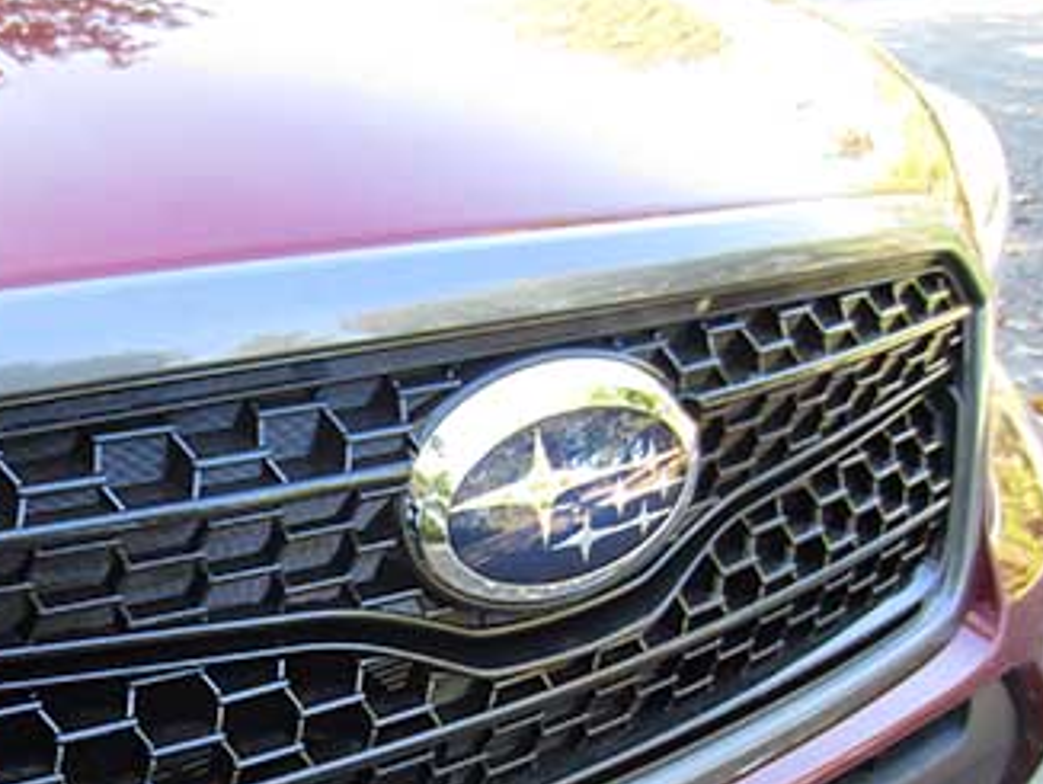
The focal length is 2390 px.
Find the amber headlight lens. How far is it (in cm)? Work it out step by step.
Position in the image: (1019, 491)
Opposite edges: (1003, 372), (1028, 590)
Span in pixels = √((1028 - 1003)² + (590 - 372)²) = 219 px
Physical span ≈ 9.7 cm
Depth = focal length × physical span / span in pixels = 2390 × 9.7 / 219 = 105.9 cm
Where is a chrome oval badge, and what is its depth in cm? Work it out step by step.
Position in the image: (551, 481)
Opposite edges: (414, 548), (686, 414)
Span in pixels = √((686 - 414)² + (548 - 414)²) = 303 px
Physical span ≈ 10.3 cm
Depth = focal length × physical span / span in pixels = 2390 × 10.3 / 303 = 81.2 cm
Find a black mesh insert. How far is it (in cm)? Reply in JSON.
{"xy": [139, 683], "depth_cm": 77.8}
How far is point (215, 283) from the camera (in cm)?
74.6
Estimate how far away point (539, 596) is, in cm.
83.0
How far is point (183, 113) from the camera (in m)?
0.814
